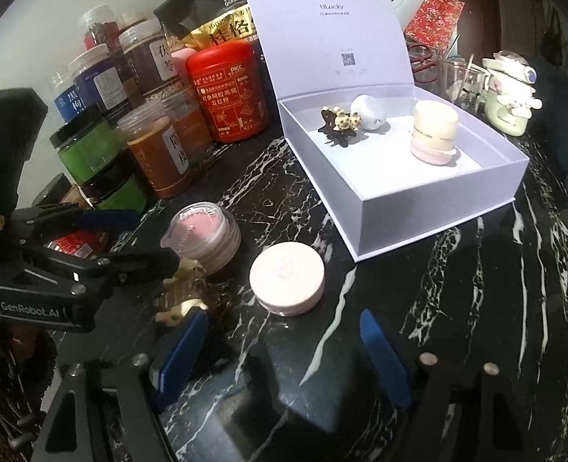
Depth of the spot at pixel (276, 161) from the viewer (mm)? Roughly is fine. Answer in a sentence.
It's 292 millimeters away.
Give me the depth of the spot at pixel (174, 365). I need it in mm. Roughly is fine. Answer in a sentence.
It's 73 millimeters away.
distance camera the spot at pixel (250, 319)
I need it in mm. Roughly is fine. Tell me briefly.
Estimated at 162 millimeters.
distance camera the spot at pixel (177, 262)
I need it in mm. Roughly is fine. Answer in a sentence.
I'd estimate 134 millimeters.
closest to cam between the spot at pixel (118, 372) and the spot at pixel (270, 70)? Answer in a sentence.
The spot at pixel (118, 372) is nearer.
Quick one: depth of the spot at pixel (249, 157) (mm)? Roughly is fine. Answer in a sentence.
That's 311 millimeters.
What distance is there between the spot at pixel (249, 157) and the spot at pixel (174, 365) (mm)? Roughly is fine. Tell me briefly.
Somewhere around 280 millimeters.
